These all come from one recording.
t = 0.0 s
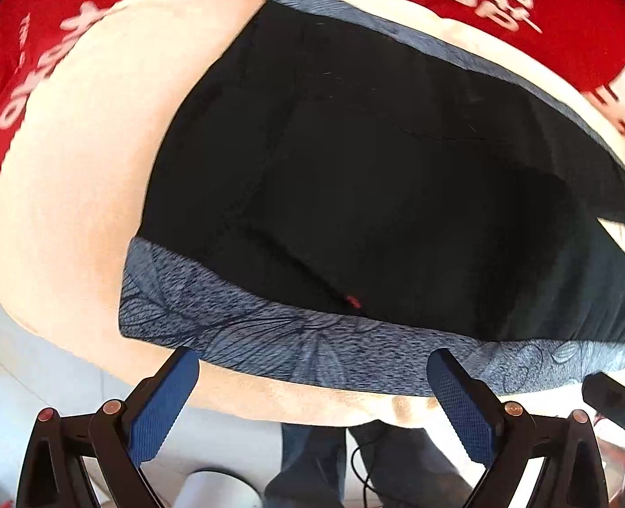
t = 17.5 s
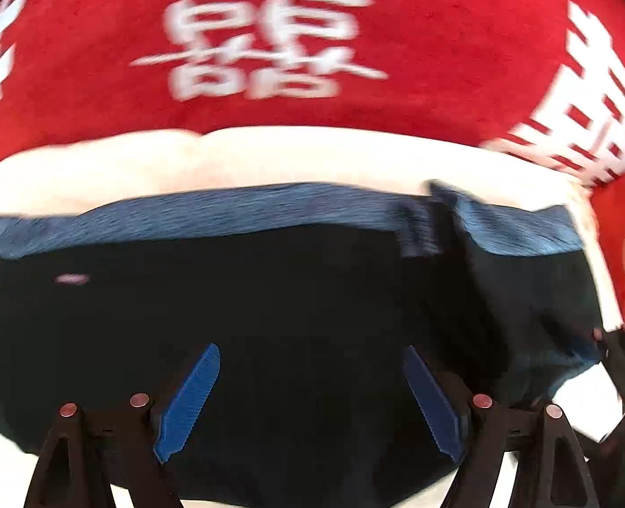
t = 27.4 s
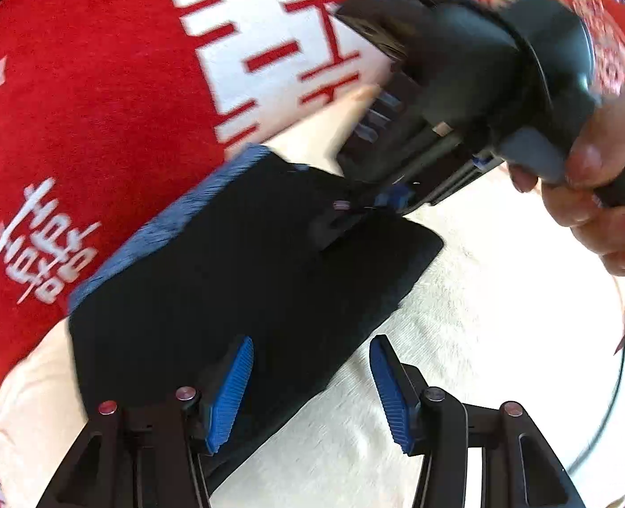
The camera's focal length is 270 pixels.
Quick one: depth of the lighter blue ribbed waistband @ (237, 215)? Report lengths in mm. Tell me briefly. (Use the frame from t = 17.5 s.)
It's 162 mm away.
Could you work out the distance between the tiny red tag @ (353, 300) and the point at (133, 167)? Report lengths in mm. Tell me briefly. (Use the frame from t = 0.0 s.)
I'd say 197 mm.
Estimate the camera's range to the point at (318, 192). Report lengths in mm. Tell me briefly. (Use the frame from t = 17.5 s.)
The camera is 171 mm from the point at (318, 192).
